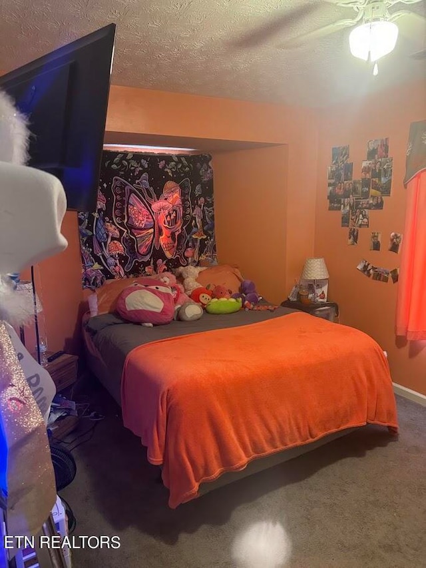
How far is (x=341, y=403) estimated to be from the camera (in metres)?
2.27

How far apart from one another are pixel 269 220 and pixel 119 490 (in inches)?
102

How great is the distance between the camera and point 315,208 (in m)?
3.77

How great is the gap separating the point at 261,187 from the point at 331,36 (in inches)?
70.1

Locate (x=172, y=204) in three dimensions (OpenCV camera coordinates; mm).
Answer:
(-403, -780, 3967)

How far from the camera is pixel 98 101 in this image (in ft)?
2.59

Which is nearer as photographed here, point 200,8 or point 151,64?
point 200,8

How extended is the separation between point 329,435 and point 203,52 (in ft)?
7.50

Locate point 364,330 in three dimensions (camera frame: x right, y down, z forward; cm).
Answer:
(129, 40, 344)

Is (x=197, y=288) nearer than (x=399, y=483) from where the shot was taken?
No

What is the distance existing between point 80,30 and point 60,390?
2.25m

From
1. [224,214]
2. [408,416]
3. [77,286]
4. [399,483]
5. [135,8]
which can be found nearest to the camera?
[135,8]

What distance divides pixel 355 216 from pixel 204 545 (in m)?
2.64

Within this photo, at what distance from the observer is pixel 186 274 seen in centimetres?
376

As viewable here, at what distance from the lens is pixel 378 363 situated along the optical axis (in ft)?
7.86

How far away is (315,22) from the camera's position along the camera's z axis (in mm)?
1920

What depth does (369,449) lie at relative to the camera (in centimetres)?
244

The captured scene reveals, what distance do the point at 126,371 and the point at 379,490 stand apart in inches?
58.9

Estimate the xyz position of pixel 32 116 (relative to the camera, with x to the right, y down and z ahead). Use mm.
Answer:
(-364, -339, 815)

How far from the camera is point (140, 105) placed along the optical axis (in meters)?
2.91

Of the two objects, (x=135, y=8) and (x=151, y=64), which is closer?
(x=135, y=8)

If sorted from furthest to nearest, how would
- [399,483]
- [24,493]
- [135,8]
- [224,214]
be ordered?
[224,214], [399,483], [135,8], [24,493]

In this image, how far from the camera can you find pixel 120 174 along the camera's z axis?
3668 mm
